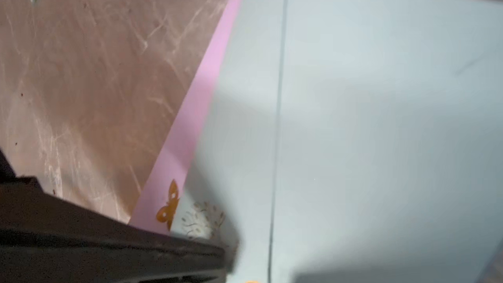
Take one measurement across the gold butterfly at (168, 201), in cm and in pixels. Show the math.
Real size ~ 2.3 cm
Edges: (162, 223), (175, 181)
Size in the image = sqrt((175 - 162)**2 + (223 - 181)**2) = 44 px
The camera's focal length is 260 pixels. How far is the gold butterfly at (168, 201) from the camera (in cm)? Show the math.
Depth = focal length * real size / size in the image = 260 * 2.3 / 44 = 13.6 cm
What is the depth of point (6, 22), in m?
0.302
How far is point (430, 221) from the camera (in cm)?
7.7
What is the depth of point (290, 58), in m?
0.100
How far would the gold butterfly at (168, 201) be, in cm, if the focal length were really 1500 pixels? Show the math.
Depth = focal length * real size / size in the image = 1500 * 2.3 / 44 = 78.4 cm
